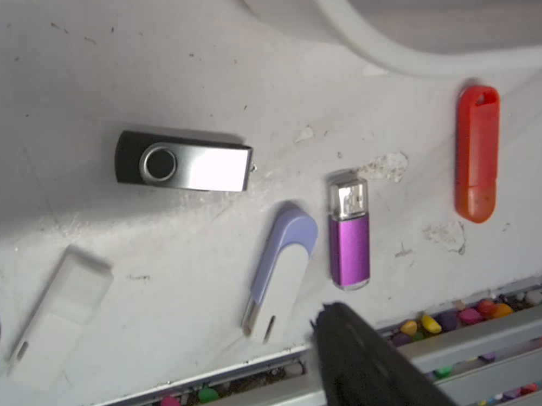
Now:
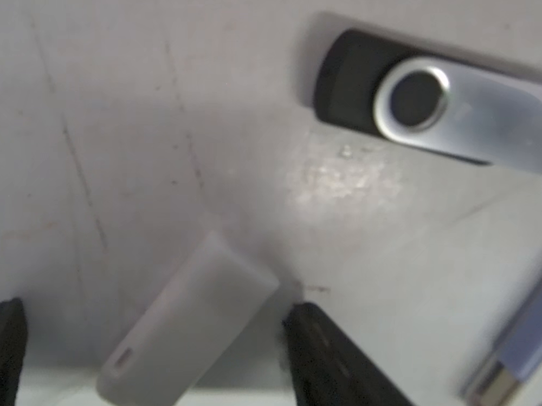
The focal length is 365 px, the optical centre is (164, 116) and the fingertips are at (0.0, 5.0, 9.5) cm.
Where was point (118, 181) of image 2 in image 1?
[6, 235]
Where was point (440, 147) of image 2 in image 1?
[181, 186]
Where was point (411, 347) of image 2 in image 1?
[204, 302]
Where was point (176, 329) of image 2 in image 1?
[55, 322]
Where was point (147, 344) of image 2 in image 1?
[36, 336]
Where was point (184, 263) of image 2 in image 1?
[54, 278]
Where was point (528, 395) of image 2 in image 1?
[263, 313]
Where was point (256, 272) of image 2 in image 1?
[101, 274]
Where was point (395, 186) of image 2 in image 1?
[172, 208]
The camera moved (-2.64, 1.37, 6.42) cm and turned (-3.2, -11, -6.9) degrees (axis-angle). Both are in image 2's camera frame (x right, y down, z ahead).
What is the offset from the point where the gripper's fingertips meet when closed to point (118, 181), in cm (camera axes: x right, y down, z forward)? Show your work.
Same point in image 1: (6, 235)
Lens distortion: small
Without the rotation = (6, 235) rotated by (3.2, 11, 6.9) degrees = (75, 192)
Disparity in x = 75 - 118 = -43 px
Pixels from centre = 75 - 164 = -89 px
Depth = (focal length × move right - pixels from centre × move ahead) / disparity = (365 × (-2.64) - (-89) × 6.42) / (-43) = (-963.6 - (-571.38)) / (-43) = -392.22 / (-43) = 9.1 cm
Right of the camera = (x - centre x) × depth / focal length = (118 - 164) × 9.1 / 365 = -1.1 cm
Down from the camera = (y - centre y) × depth / focal length = (181 - 116) × 9.1 / 365 = 1.6 cm
Offset = (right, down, depth) - fingertips = (-1.1, 1.6, 9.1) - (0.0, 5.0, 9.5) = (-1.1, -3.4, -0.4) cm
Between the fingers? no
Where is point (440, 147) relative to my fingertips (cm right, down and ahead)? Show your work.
Same point in image 1: (181, 186)
Lens distortion: small
Without the rotation = (181, 186) rotated by (3.2, 11, 6.9) degrees = (245, 172)
Disparity in x = 245 - 440 = -195 px
Pixels from centre = 245 - 164 = 81 px
Depth = (focal length × move right - pixels from centre × move ahead) / disparity = (365 × (-2.64) - 81 × 6.42) / (-195) = (-963.6 - 520.02) / (-195) = -1483.62 / (-195) = 7.6 cm
Right of the camera = (x - centre x) × depth / focal length = (440 - 164) × 7.6 / 365 = 5.7 cm
Down from the camera = (y - centre y) × depth / focal length = (147 - 116) × 7.6 / 365 = 0.6 cm
Offset = (right, down, depth) - fingertips = (5.7, 0.6, 7.6) - (0.0, 5.0, 9.5) = (5.7, -4.4, -1.9) cm
Between the fingers? no
